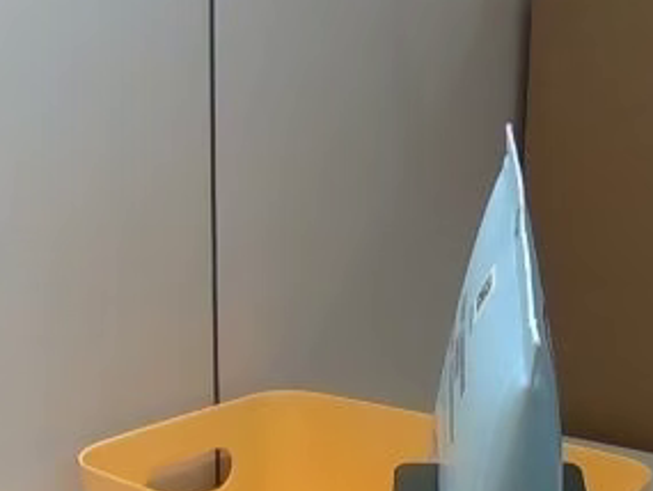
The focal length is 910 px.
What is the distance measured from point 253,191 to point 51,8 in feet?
0.623

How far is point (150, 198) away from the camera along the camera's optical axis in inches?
22.87

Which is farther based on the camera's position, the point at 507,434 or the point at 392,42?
the point at 392,42

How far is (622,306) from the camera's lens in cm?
90.0

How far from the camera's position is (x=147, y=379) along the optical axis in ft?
1.934

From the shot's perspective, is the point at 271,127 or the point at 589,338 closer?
the point at 271,127

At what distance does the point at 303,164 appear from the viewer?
27.42 inches

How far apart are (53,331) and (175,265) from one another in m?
0.097

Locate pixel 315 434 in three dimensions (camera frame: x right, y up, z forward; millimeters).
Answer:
(-8, -139, 662)

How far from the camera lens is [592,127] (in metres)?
0.906

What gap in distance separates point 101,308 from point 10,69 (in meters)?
0.142

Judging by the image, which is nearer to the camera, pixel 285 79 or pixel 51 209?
pixel 51 209

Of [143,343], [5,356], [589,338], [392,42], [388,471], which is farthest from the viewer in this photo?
[589,338]

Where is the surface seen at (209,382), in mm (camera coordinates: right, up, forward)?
(-79, -95, 635)

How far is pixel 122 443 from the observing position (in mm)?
559

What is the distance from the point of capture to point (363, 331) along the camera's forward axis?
0.779 m

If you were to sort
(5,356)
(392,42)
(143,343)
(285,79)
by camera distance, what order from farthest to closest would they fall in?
(392,42) → (285,79) → (143,343) → (5,356)

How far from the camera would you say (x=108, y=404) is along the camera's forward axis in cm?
56.5

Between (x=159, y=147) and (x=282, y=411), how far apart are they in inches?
8.32

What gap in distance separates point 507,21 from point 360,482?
0.518m

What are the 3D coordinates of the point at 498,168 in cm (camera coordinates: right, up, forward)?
(18.2, 8.1, 94.7)

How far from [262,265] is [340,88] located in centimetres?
15.8

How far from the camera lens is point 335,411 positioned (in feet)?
2.144
